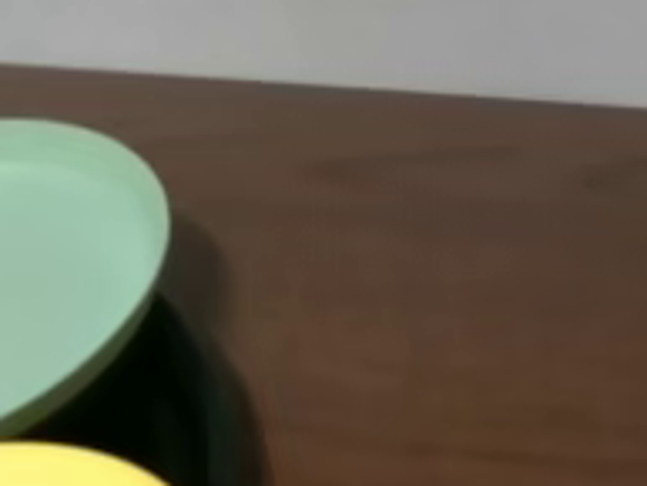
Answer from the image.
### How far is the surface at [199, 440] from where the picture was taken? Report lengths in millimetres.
Approximately 355 mm

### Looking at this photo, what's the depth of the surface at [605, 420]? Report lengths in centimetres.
Approximately 37.8 cm

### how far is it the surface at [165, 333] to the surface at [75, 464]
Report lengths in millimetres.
Approximately 85 mm

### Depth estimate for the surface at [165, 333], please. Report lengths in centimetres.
Approximately 39.9 cm

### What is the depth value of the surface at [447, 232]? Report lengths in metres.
Approximately 0.493 m

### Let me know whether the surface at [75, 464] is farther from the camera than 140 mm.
Yes

